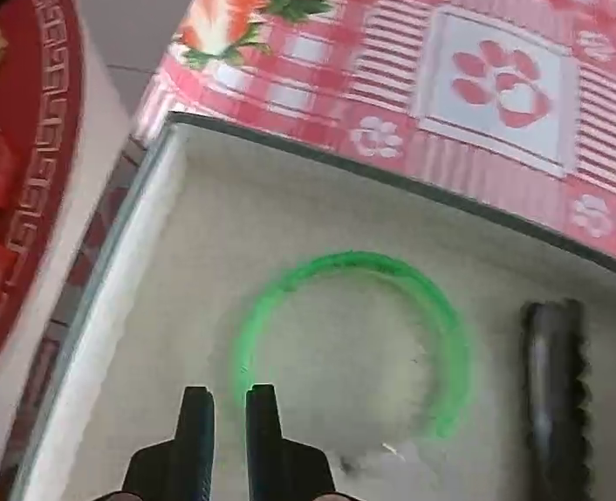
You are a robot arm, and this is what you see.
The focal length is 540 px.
Between point (475, 353) and point (525, 64), how far is it?
[1] 13.5 cm
[2] 21.9 cm
1
How far apart, point to point, are point (323, 168) and point (142, 343)?
[1] 4.1 cm
[2] 8.5 cm
2
Is point (539, 388) or is point (525, 64) the farther one from the camera?
[1] point (525, 64)
[2] point (539, 388)
1
Point (609, 199) — depth?
[1] 11.3 cm
[2] 20.9 cm
2
distance from camera to point (323, 168)?
[1] 17.0 cm
[2] 11.3 cm
[3] 25.4 cm
1
Report the point-to-point distance between point (539, 388) and point (609, 199).
[1] 9.2 cm
[2] 2.7 cm
[3] 17.0 cm
[4] 5.0 cm
1
Determine whether point (142, 343) is positioned farther from the camera than point (262, 474).
[1] Yes
[2] No
1
What distance separates point (475, 353) from the camera?
[1] 30.1 cm
[2] 18.1 cm
2
